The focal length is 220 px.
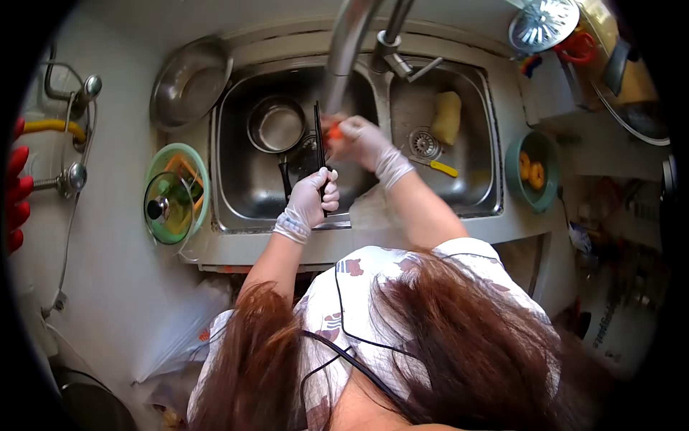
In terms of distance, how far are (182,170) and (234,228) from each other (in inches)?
7.67

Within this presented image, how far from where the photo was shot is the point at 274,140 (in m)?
0.646

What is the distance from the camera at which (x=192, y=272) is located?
529 millimetres

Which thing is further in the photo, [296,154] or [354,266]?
[296,154]

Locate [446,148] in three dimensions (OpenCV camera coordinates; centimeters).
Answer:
(34.8, -20.3, 63.8)

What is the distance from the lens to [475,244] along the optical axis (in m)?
0.300

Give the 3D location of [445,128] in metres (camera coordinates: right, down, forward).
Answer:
(0.325, -0.253, 0.589)

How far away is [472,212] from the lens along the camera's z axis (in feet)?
1.660

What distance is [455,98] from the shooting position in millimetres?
560

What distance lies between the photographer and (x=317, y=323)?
23.0cm

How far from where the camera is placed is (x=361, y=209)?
0.491 m

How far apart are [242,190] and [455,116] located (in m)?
0.691

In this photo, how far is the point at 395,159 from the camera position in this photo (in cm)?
37.5

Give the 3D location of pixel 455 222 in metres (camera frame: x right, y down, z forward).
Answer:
(0.187, 0.019, 0.323)

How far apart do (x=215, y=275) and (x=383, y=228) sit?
504 millimetres

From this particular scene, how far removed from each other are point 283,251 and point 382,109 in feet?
1.260

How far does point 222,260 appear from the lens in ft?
1.611

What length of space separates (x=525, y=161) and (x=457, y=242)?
38.2 centimetres

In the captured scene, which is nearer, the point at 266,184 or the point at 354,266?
the point at 354,266

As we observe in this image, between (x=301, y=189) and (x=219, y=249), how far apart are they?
294 millimetres
